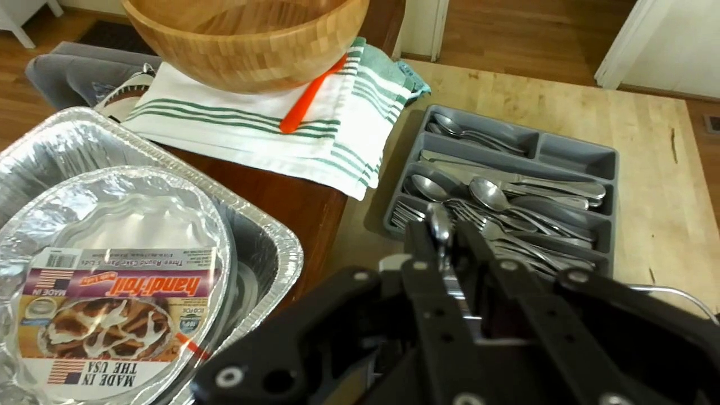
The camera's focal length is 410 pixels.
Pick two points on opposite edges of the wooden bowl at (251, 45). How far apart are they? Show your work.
Actual size ≈ 20.7 cm
Opposite edges: (150, 46), (349, 46)
Apparent size = 349 - 150 = 199 px
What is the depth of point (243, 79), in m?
0.43
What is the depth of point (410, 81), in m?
0.58
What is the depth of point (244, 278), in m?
0.40
